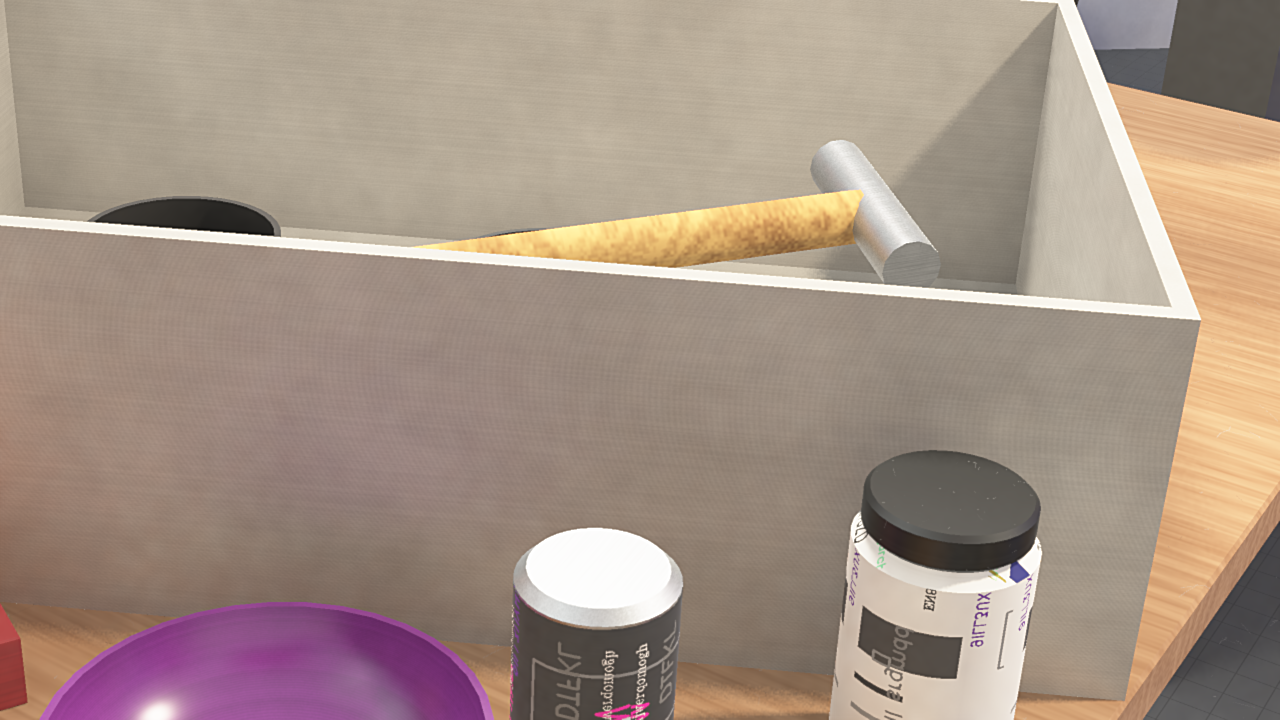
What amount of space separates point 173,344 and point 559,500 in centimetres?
15.9

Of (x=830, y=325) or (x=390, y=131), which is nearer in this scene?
(x=830, y=325)

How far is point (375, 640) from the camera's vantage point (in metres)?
0.748

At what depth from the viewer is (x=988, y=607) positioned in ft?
2.218

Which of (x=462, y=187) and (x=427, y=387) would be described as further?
(x=462, y=187)

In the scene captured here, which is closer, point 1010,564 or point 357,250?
point 1010,564

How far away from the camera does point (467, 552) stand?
0.783m

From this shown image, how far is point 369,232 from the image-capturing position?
3.788ft

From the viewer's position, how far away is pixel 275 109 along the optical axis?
3.689 ft

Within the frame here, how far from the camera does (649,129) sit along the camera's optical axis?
1.112 meters

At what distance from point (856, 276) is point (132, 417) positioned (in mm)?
494

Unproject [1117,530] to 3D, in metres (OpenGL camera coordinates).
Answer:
(0.183, -0.065, -0.755)

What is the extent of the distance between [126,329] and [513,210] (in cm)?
41.7

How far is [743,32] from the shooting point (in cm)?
108.2

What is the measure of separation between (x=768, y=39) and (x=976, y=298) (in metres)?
0.398

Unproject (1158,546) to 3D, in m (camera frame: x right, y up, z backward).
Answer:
(0.235, -0.085, -0.896)

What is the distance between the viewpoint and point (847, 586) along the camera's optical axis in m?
0.706
